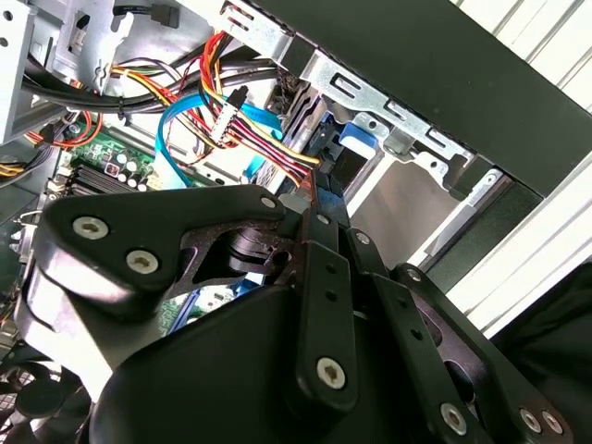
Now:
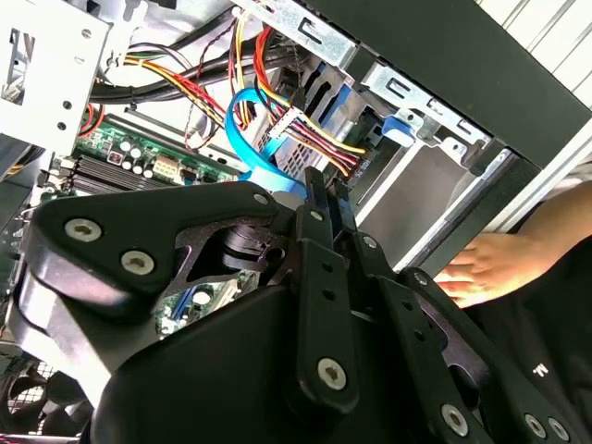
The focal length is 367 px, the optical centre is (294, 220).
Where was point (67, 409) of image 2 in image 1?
[31, 423]
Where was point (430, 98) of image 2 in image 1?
[387, 99]
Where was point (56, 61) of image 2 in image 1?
out of view
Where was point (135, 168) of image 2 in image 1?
[130, 181]
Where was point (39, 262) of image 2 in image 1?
on the gripper
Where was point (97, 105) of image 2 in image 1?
[95, 115]
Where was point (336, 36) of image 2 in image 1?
[265, 23]
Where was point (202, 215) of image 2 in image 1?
on the gripper
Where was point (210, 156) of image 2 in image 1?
[208, 176]
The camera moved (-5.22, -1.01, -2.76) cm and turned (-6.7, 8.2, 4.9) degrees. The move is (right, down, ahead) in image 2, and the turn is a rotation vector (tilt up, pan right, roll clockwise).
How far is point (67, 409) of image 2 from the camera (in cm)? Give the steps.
Match in image 1: (31, 423)
Lens distortion: small
Without the rotation = (31, 423) rotated by (6.7, -8.2, -4.9) degrees = (-19, 414)
Shift in x = -19 - 67 = -86 px
Pixels from centre = -19 - 294 = -313 px
Depth = (focal length * move right - pixels from centre * move ahead) / shift = (367 * (-5.22) - (-313) * (-2.76)) / (-86) = (-1915.74 - 863.88) / (-86) = -2779.62 / (-86) = 32.3 cm
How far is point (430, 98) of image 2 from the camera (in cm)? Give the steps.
Match in image 1: (387, 99)
Lens distortion: small
Without the rotation = (387, 99) rotated by (6.7, -8.2, -4.9) degrees = (323, 47)
Shift in x = 323 - 430 = -107 px
Pixels from centre = 323 - 294 = 29 px
Depth = (focal length * move right - pixels from centre * move ahead) / shift = (367 * (-5.22) - 29 * (-2.76)) / (-107) = (-1915.74 - (-80.04)) / (-107) = -1835.7 / (-107) = 17.2 cm
